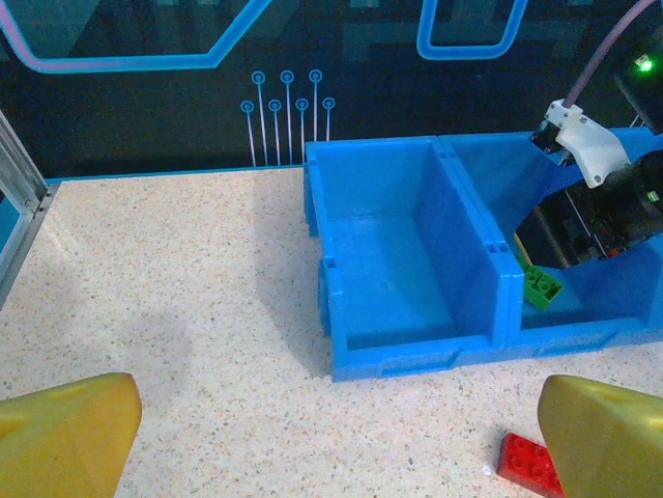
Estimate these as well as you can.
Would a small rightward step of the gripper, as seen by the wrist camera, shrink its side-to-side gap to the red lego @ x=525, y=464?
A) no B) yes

B)

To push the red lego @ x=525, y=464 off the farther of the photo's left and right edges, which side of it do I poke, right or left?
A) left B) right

B)

